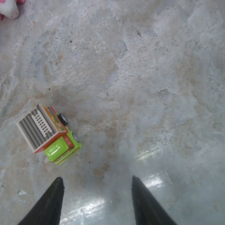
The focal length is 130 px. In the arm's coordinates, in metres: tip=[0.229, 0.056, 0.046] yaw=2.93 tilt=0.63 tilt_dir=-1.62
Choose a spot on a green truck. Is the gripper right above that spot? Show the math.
Green truck: at (51, 134)
Going straight down, the gripper lands at: (99, 170)
Error right in the picture ≈ -0.037 m
Error up in the picture ≈ 0.035 m
Picture right, in the arm's axes = (cos(yaw), sin(yaw)) = (cos(2.93), sin(2.93)) = (-0.978, 0.210)
Picture up, in the arm's axes = (-sin(yaw), cos(yaw)) = (-0.210, -0.978)
Move = error right × picture right + error up × picture up = -0.037 × (-0.978, 0.210) + 0.035 × (-0.210, -0.978) = (0.029, -0.042) m
New position = tip + move = (0.229, 0.056) + (0.029, -0.042) = (0.258, 0.014) m
Distance to move = √(0.029² + (-0.042)²) = 0.051 m
Lined up (within 0.02 m)? 0.051 ≥ 0.02, so no
